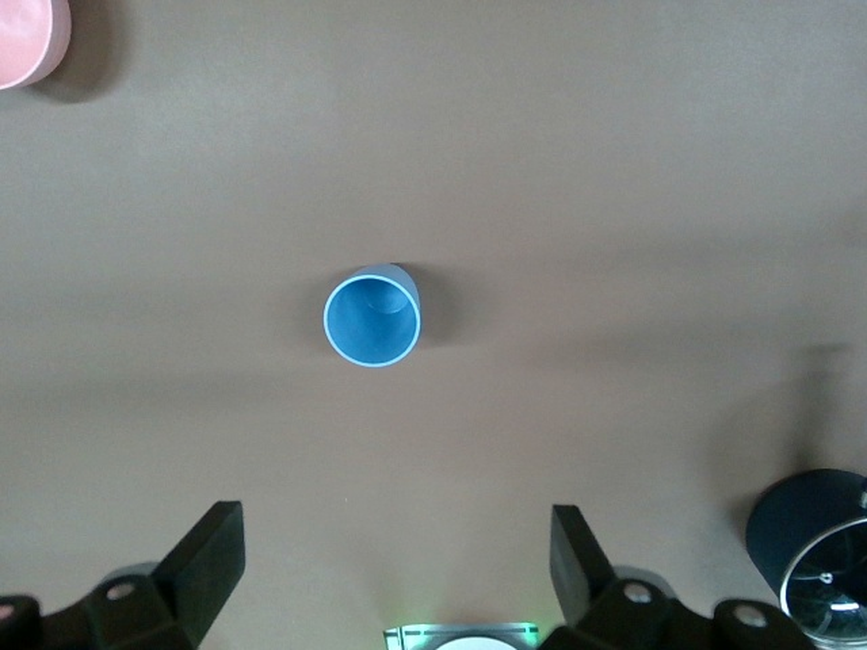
- How far must the arm move sideways so the gripper is aligned with the cup at (371, 317)? In cm, please. Roughly is fine. Write numbers in words.
- Five centimetres left.
- what depth is the cup at (371, 317) at
In cm, please. Roughly is fine. Write numbers in words.
- Fifty-one centimetres.
- Looking at the wrist feed, should the fingers be moved up or down to point at the cup at (371, 317)?
- Up.
